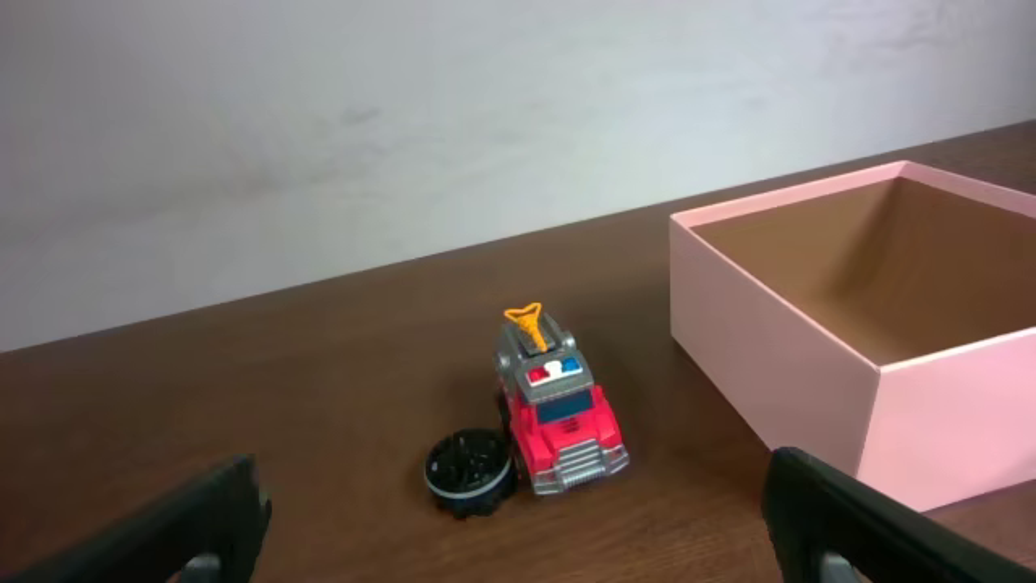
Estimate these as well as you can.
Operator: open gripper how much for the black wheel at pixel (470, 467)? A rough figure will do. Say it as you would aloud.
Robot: Five centimetres
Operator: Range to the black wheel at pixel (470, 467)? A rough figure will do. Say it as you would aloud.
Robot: Thirty centimetres
